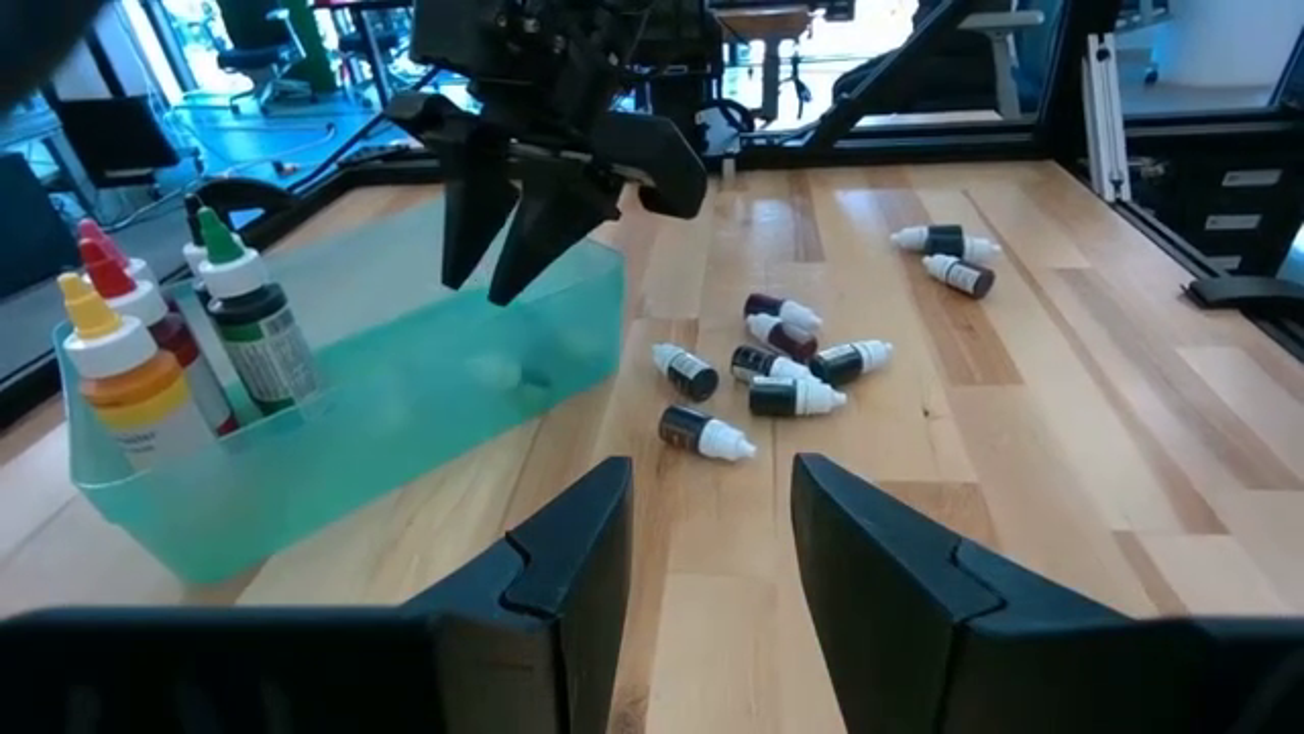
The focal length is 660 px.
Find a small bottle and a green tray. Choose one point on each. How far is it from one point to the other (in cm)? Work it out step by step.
Small bottle: at (695, 431), depth ≈ 31.2 cm
Green tray: at (445, 365), depth ≈ 30.2 cm
Difference in the image plane ≈ 11.9 cm
Depth difference = 31.2 - 30.2 = 1.0 cm
Total distance = √(difference in the image plane² + depth difference²) = √(11.9² + 1.0²) = 11.9 cm
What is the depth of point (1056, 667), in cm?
4.6
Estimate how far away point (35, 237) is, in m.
2.655
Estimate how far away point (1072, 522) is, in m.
0.268
